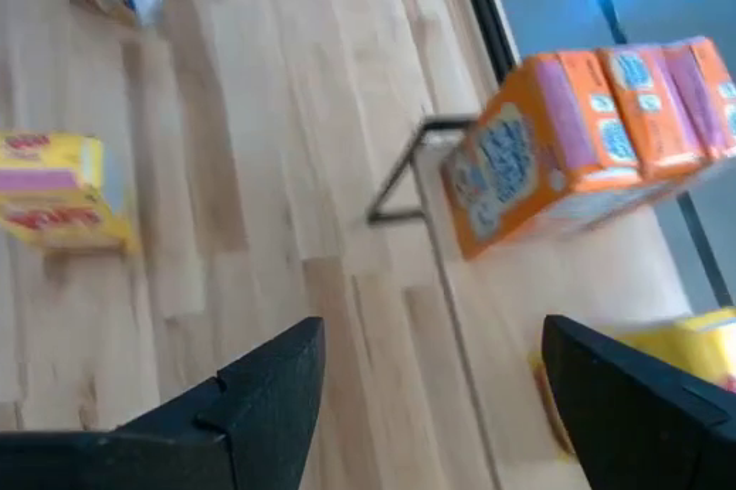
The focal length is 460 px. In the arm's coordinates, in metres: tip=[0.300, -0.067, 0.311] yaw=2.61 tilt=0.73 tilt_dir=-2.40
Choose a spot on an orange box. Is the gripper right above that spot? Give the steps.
Orange box: at (539, 170)
Spot straight below the gripper: (315, 392)
Gap right in the image ≈ 0.080 m
Gap up in the image ≈ 0.095 m
Image right, in the arm's axes = (cos(yaw), sin(yaw)) = (cos(2.61), sin(2.61)) = (-0.862, 0.507)
Image up, in the arm's axes = (-sin(yaw), cos(yaw)) = (-0.507, -0.862)
Move = gap right · image right + gap up · image up = 0.080 · (-0.862, 0.507) + 0.095 · (-0.507, -0.862) = (-0.117, -0.041) m
New position = tip + move = (0.300, -0.067) + (-0.117, -0.041) = (0.183, -0.108) m
Distance to move = √((-0.117)² + (-0.041)²) = 0.124 m
Lined up (within 0.02 m)? 0.124 ≥ 0.02, so no
